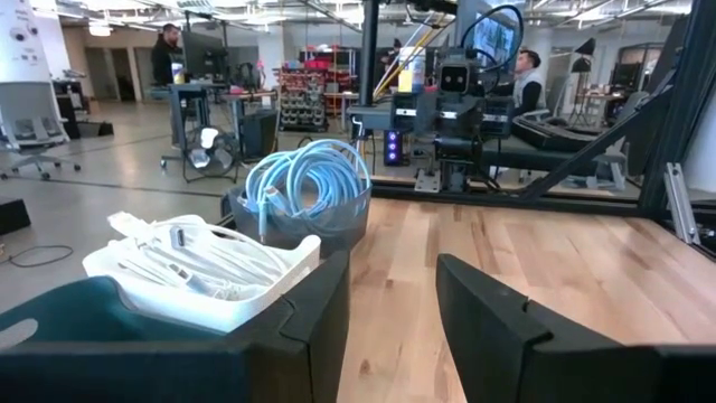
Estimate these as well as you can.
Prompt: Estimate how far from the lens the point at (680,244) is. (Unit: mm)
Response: It's 426 millimetres away.

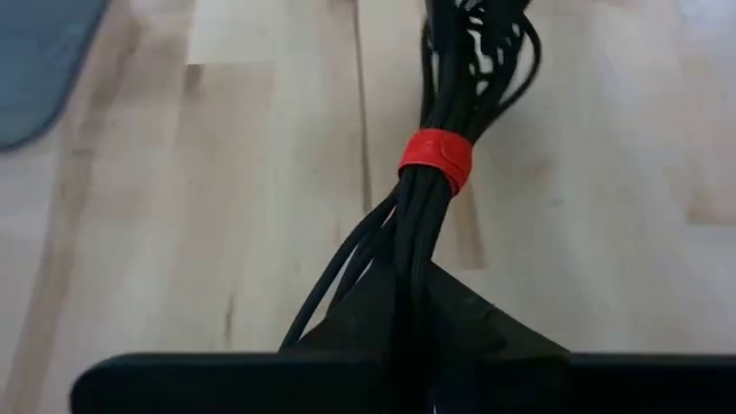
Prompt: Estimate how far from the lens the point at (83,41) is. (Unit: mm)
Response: It's 187 millimetres away.

